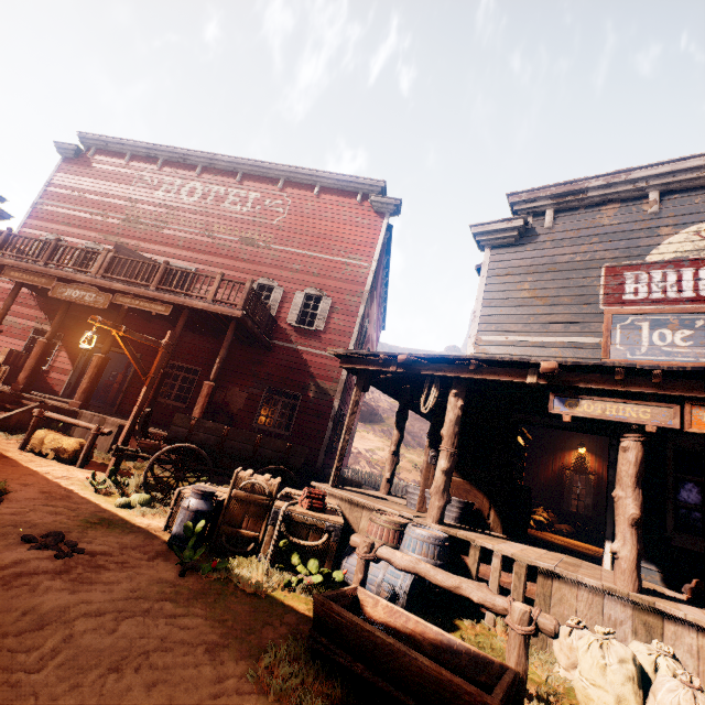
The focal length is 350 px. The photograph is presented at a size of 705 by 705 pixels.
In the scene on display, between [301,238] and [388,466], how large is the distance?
1011cm

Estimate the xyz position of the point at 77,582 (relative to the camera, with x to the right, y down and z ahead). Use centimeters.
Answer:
(-251, 209, 321)

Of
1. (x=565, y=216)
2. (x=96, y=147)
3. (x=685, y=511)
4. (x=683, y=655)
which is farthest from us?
(x=96, y=147)

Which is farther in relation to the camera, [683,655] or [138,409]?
[138,409]

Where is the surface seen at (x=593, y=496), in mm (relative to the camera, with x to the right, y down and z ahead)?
(8402, 5018, 12305)

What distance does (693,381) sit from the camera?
4402 mm

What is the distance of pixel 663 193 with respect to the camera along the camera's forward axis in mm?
7367

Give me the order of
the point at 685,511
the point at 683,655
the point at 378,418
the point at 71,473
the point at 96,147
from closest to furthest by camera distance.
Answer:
the point at 683,655, the point at 685,511, the point at 71,473, the point at 96,147, the point at 378,418

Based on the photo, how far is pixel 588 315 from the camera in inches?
286

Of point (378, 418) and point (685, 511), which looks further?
point (378, 418)

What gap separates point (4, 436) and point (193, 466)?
206 inches

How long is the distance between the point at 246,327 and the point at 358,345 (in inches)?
186

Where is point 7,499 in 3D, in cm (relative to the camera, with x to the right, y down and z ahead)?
(-465, 198, 474)

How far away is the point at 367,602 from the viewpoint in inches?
132

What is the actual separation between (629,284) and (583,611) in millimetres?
5975

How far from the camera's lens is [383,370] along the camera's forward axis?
700cm

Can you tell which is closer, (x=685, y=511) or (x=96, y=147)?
(x=685, y=511)

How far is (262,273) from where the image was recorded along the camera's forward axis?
14367 mm

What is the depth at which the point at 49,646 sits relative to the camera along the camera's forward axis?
91.5 inches

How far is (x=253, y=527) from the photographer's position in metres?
4.94

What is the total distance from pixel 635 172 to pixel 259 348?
11821mm

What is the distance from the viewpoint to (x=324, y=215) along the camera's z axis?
1503 cm

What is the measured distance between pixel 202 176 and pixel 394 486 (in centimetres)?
2254
